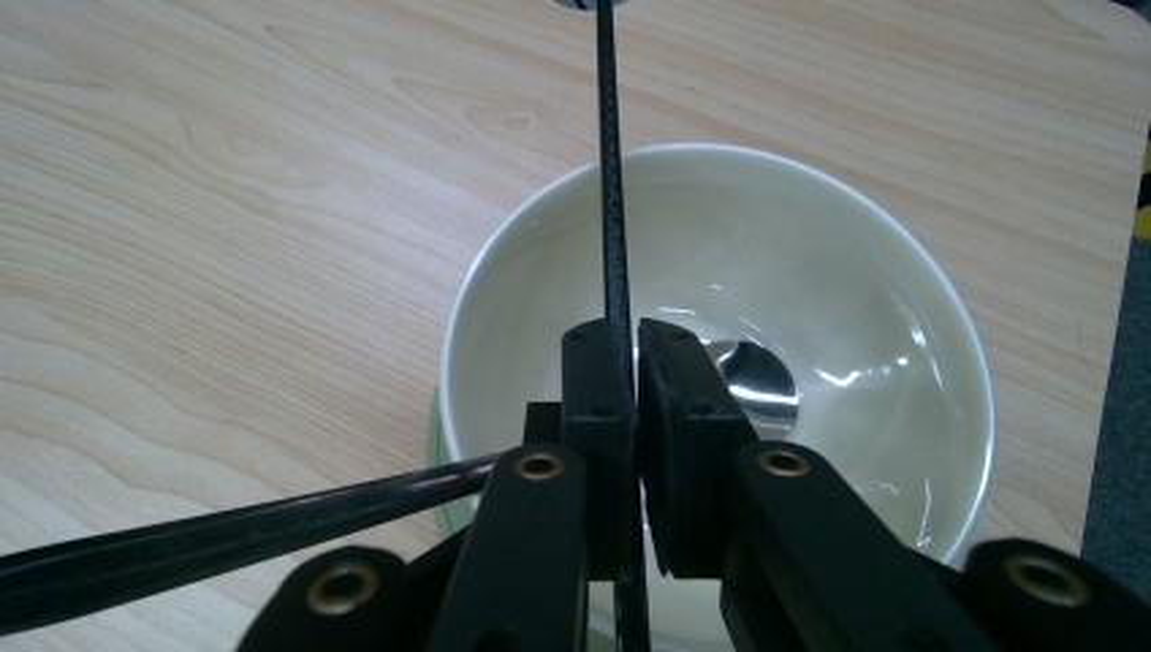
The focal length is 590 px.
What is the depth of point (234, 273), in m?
0.224
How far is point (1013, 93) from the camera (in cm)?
25.2
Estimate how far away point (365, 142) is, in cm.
24.9
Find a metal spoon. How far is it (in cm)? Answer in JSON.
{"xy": [756, 376], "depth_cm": 17.6}
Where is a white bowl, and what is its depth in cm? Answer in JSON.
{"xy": [772, 262], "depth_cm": 17.1}
